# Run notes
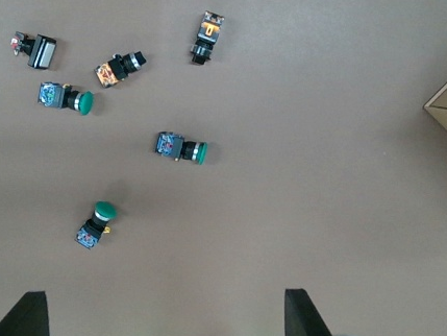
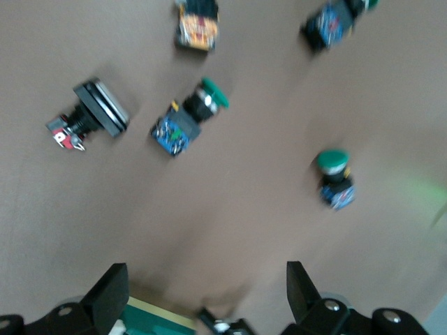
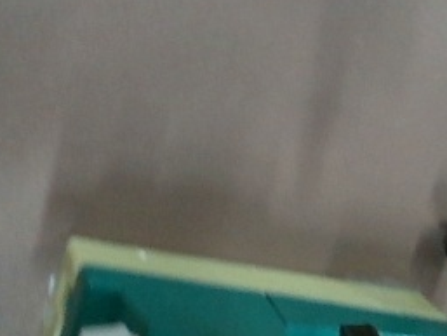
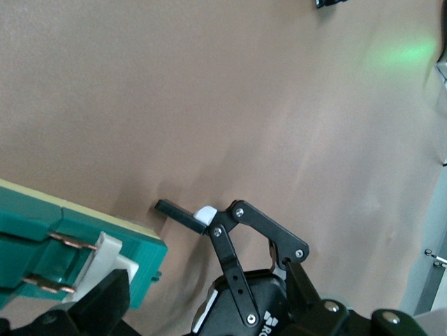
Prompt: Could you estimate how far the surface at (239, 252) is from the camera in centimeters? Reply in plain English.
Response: The surface at (239, 252) sits about 25.4 centimeters away.

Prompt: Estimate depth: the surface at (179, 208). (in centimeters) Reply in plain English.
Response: It's roughly 17.9 centimeters from the lens.

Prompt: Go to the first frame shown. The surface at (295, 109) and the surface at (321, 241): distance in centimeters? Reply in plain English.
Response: 23.2 centimeters

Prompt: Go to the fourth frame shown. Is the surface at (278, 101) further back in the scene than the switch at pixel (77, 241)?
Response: Yep

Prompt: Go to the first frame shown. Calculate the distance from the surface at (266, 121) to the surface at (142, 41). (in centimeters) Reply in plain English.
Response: roughly 23.4 centimeters

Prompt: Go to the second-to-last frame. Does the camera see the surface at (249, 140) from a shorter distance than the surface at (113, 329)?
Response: Nope

